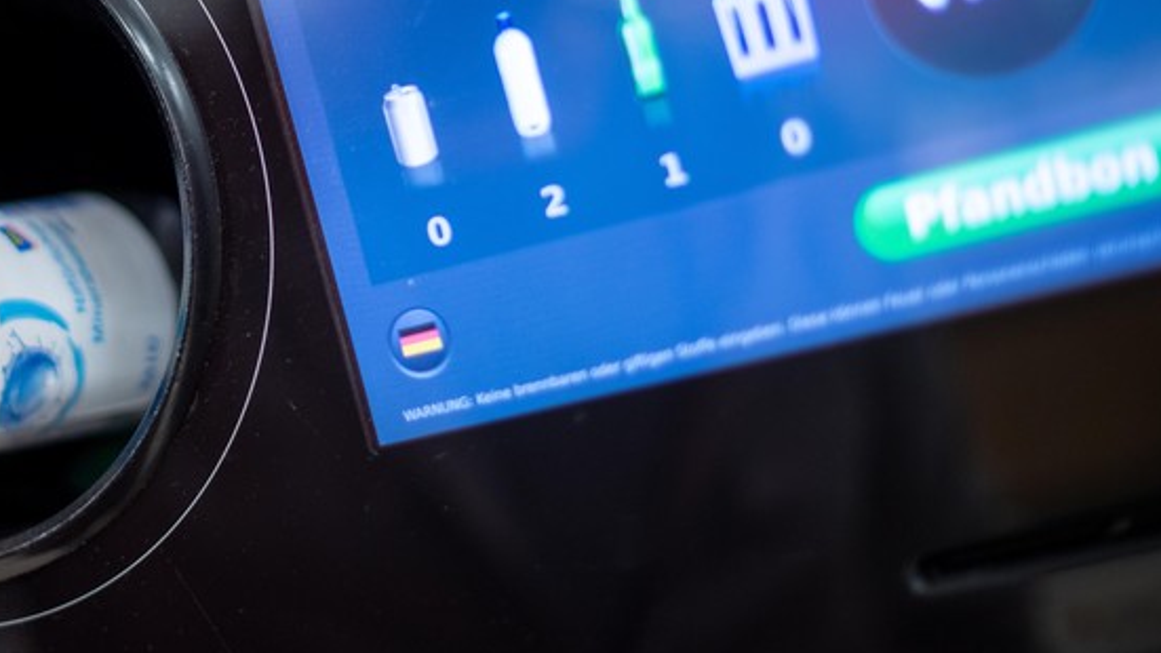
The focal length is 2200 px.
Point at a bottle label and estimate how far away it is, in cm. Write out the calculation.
Position in the image: (66, 312)
Endpoints: (43, 199), (89, 430)
Apparent span = √((89 − 43)² + (430 − 199)²) = 236 px
True span ≈ 6.3 cm
Depth = focal length × true span ÷ apparent span = 2200 × 6.3 ÷ 236 = 58.7 cm
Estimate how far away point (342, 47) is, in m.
0.530
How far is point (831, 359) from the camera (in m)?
0.499
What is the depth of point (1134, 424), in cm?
48.3
